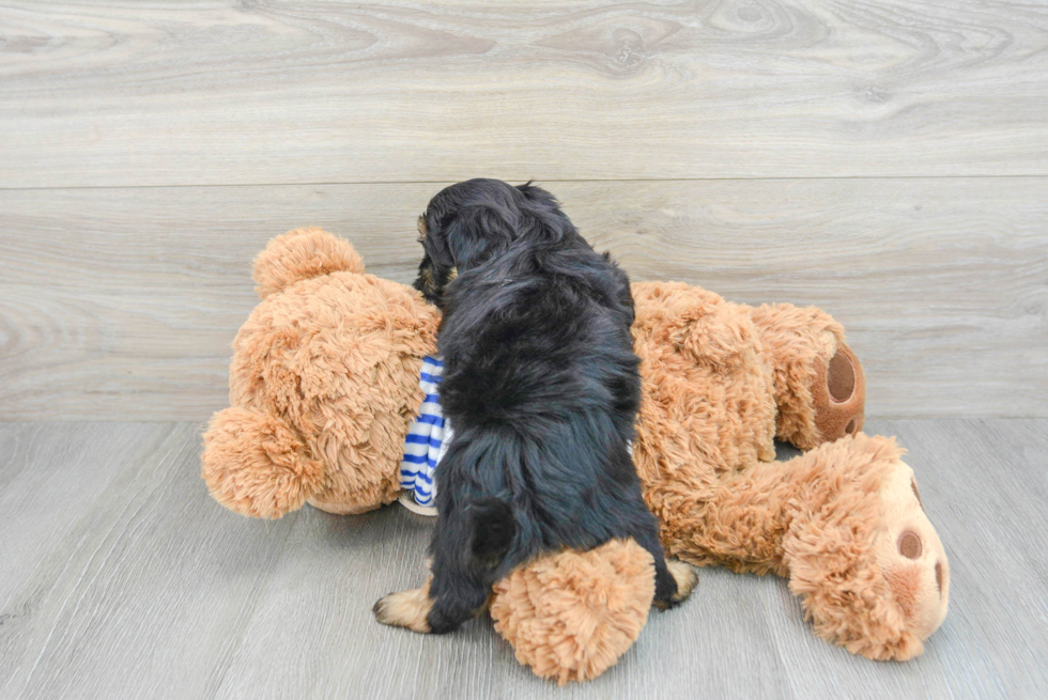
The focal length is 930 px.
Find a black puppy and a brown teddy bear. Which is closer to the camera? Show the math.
Black puppy: at (526, 401), depth ≈ 57.0 cm
Brown teddy bear: at (683, 453), depth ≈ 65.5 cm
Compare the depths: 57.0 < 65.5
Closer to the camera: black puppy
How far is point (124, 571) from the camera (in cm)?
69.2
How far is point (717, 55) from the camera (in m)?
0.73
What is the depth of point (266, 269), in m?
0.69
